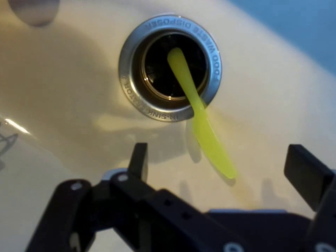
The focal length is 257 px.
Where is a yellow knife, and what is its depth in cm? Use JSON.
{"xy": [209, 139], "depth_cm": 27.1}
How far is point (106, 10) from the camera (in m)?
0.268
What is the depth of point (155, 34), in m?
0.273
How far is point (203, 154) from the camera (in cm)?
30.5
